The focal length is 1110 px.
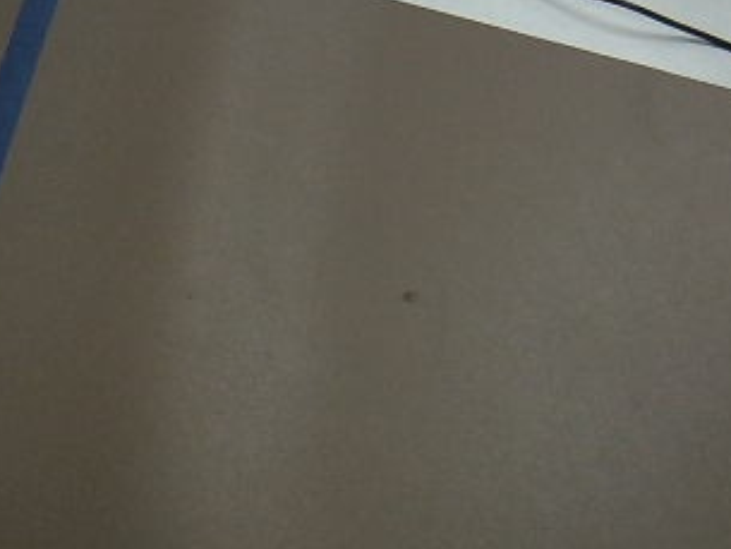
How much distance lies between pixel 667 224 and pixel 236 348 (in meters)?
0.148

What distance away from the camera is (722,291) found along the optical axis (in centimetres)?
34.6

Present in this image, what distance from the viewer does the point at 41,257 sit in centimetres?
28.6

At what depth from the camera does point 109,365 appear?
0.275 m

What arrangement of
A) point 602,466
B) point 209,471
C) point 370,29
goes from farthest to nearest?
point 370,29 > point 602,466 > point 209,471

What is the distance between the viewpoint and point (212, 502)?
26.3 centimetres

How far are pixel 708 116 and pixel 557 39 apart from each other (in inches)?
6.92

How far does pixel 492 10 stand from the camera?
0.549 metres

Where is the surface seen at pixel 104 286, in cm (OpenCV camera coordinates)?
(-6.8, 0.3, 28.7)

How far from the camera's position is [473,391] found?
0.988ft

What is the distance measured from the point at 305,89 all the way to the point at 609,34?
0.877 ft

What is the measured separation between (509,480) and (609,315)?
0.217 ft

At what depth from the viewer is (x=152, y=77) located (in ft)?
1.080

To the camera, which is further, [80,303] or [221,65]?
[221,65]

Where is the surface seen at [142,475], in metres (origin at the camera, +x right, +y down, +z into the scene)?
(-0.053, 0.048, 0.262)

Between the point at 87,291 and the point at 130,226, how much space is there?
0.079 feet

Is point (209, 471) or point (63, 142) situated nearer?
point (209, 471)

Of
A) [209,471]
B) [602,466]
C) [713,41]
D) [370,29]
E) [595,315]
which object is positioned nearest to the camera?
[209,471]

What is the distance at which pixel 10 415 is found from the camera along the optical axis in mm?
261

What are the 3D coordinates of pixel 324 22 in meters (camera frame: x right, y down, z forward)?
(-0.013, -0.081, 0.361)

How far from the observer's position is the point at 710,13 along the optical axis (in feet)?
1.949

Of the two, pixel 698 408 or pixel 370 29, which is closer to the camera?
pixel 698 408

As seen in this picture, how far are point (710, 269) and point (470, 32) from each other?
110 millimetres
